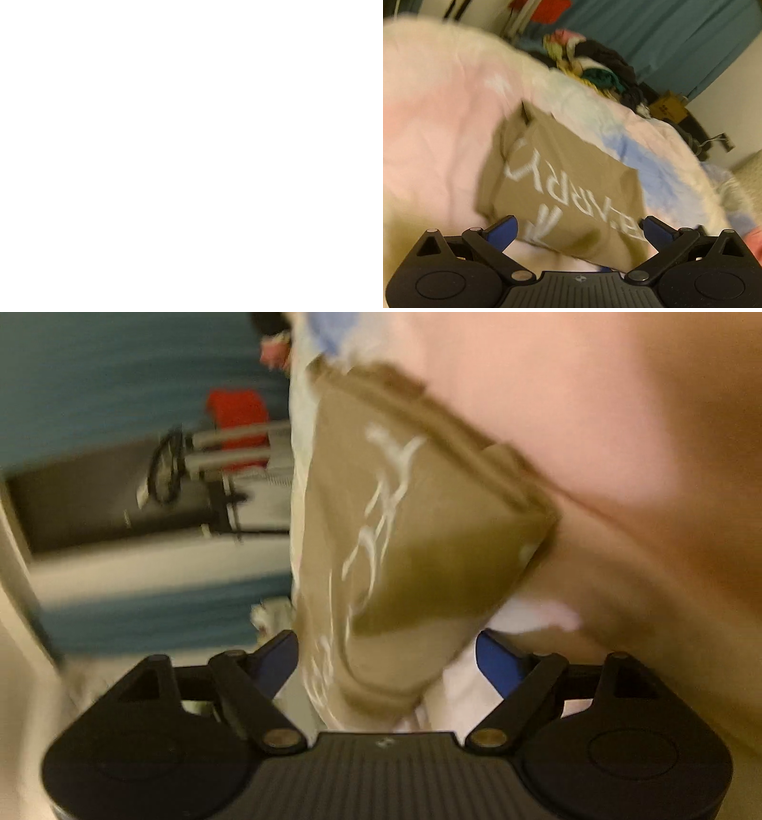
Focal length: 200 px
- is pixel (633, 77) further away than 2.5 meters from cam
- No.
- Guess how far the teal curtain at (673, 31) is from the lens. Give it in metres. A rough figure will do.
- Estimated at 1.3 meters.
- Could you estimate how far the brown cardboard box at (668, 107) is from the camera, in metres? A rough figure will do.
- Depth: 1.6 meters.
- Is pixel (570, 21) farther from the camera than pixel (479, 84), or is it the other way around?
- It's pixel (570, 21).
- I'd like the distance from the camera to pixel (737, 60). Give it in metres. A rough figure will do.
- 1.4 meters, roughly.
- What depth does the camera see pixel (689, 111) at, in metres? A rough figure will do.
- It's roughly 1.8 meters from the lens.
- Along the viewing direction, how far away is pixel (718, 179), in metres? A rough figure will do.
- I'd estimate 0.9 meters.
